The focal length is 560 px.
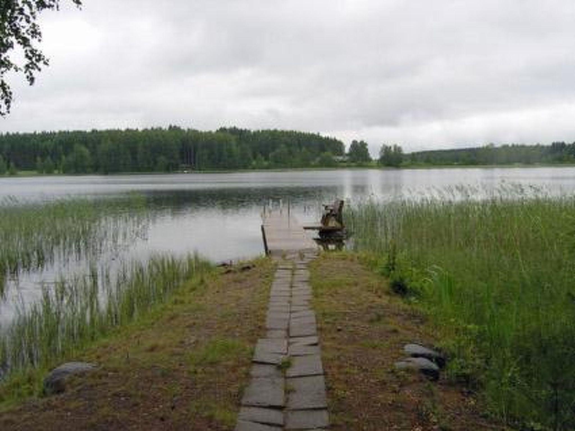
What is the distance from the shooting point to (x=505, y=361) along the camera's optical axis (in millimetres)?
4621

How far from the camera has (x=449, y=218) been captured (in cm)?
1371

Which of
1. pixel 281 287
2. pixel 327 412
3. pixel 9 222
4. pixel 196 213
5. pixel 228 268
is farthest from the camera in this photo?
pixel 196 213

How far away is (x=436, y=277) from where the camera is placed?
6730 mm

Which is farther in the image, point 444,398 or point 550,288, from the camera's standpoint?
point 550,288

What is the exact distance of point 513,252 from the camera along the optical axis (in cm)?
955

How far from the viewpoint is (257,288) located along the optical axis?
7379mm

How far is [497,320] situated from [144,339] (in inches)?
136

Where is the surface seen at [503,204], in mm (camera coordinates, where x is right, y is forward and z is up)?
(5004, 13047, 250)

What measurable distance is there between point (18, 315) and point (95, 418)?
16.5 feet

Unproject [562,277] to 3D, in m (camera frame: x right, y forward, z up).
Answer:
(3.26, 6.70, -0.74)

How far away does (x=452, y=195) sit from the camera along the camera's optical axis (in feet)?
54.4

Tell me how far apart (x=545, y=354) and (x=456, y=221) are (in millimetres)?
8634

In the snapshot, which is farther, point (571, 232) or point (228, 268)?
point (228, 268)

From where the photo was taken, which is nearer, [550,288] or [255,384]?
[255,384]

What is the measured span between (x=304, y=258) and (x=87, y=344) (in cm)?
418

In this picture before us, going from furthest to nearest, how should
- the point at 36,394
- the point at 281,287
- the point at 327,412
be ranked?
1. the point at 281,287
2. the point at 36,394
3. the point at 327,412

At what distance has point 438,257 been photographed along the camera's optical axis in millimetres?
9352

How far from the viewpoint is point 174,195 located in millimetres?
36312

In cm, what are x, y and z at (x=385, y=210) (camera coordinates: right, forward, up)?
(305, 1761, 15)

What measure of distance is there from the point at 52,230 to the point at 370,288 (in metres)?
12.5

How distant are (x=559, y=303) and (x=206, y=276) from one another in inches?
213

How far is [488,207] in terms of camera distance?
13.6m
